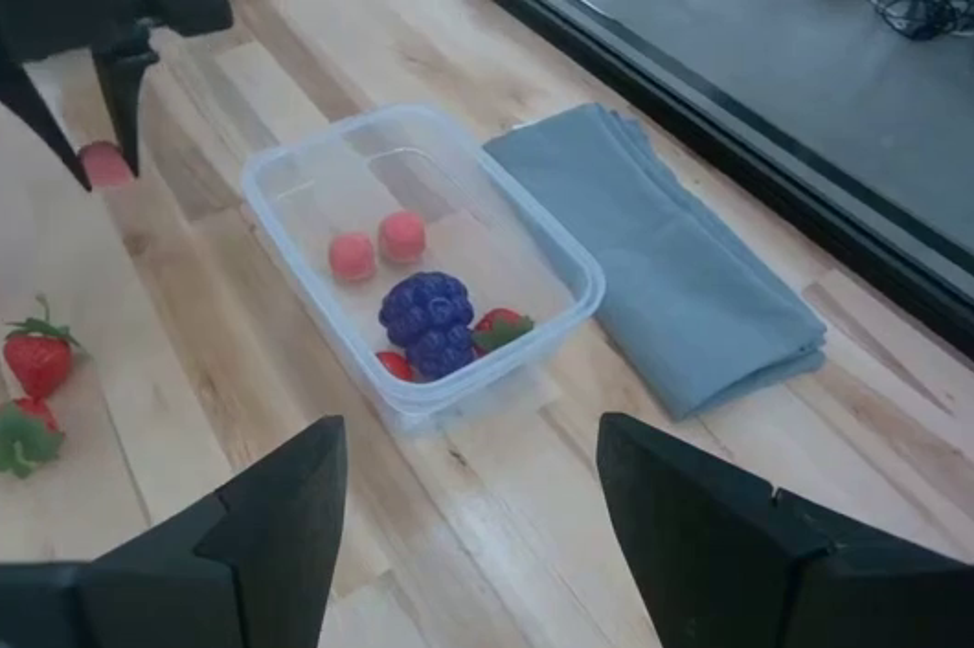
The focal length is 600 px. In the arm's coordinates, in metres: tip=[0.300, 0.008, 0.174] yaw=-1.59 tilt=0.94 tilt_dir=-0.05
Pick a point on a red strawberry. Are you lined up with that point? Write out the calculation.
Red strawberry: at (502, 324)
Going straight down, the gripper lands at: (423, 610)
Gap right in the picture ~ 0.040 m
Gap up in the picture ~ 0.138 m
Picture right, in the arm's axes = (cos(yaw), sin(yaw)) = (cos(-1.59), sin(-1.59)) = (-0.019, -1.000)
Picture up, in the arm's axes = (-sin(yaw), cos(yaw)) = (1.000, -0.019)
Move = gap right * picture right + gap up * picture up = 0.040 * (-0.019, -1.000) + 0.138 * (1.000, -0.019) = (0.137, -0.043) m
New position = tip + move = (0.300, 0.008) + (0.137, -0.043) = (0.437, -0.035) m
Length of the move = sqrt(0.137**2 + (-0.043)**2) = 0.144 m
Lined up (within 0.02 m)? 0.144 >= 0.02, so no
